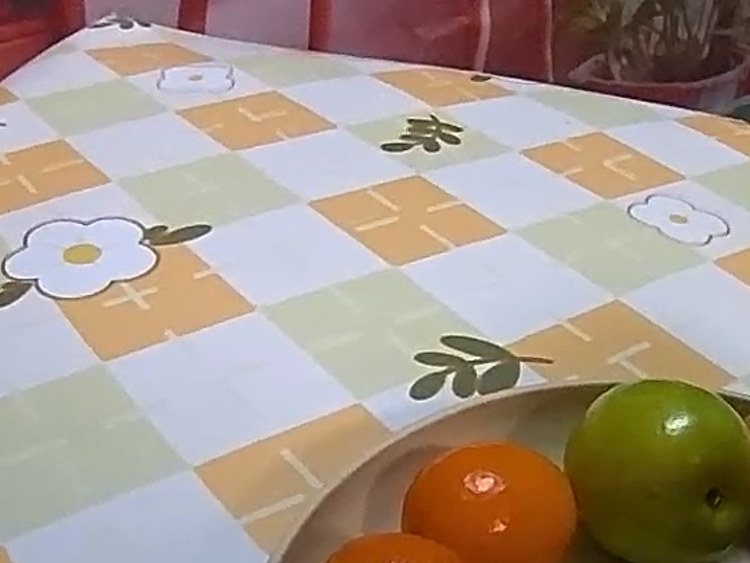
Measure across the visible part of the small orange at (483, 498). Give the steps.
Physical size ≈ 3.6 cm
Edges: (433, 461), (563, 559)
Apparent size = √((563 − 433)² + (559 − 461)²) = 163 px
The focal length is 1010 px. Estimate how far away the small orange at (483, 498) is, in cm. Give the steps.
Distance = focal length × physical size / apparent size = 1010 × 3.6 / 163 = 22.3 cm
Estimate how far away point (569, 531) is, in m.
0.224
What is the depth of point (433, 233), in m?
0.374
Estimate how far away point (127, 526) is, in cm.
24.6
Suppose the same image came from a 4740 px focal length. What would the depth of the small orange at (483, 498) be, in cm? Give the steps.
Distance = focal length × physical size / apparent size = 4740 × 3.6 / 163 = 104.7 cm
